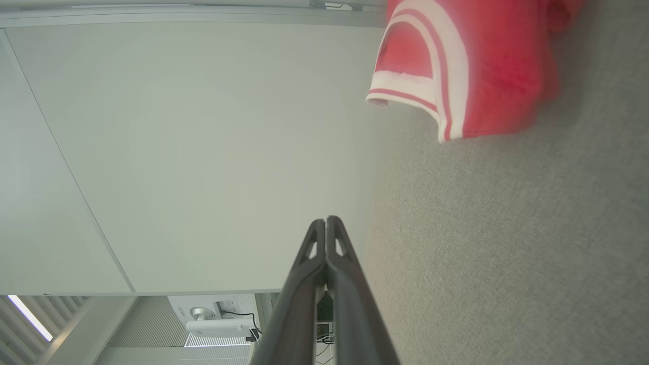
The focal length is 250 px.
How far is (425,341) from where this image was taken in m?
0.263

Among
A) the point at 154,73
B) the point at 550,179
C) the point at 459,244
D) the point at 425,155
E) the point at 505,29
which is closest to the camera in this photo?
the point at 505,29

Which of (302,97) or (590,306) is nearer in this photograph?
(590,306)

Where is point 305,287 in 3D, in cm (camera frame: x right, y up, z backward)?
(-0.5, -2.5, -7.3)

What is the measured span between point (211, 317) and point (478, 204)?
4.750 ft

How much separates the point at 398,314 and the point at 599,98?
0.302m

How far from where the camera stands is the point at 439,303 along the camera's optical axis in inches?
9.26

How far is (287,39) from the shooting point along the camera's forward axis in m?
0.629

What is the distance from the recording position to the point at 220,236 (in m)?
0.871

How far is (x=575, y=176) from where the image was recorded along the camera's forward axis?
0.120 meters

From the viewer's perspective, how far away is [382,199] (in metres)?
0.400

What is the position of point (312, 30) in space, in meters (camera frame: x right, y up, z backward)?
(-0.028, 0.437, -0.623)

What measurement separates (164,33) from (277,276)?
2.836ft

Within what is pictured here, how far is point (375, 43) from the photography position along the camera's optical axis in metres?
0.637

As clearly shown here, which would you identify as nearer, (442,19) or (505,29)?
(505,29)

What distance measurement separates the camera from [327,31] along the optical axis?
625 mm

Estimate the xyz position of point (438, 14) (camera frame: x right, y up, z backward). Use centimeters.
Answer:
(6.7, 11.0, -14.3)

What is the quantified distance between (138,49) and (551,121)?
2.672 ft

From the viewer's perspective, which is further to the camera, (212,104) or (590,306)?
(212,104)

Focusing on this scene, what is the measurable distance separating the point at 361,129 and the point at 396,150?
0.440 metres

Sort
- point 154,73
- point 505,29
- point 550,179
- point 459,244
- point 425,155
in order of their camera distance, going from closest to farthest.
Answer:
point 505,29 < point 550,179 < point 459,244 < point 425,155 < point 154,73

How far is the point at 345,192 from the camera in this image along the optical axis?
851 mm

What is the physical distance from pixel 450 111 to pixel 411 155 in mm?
156
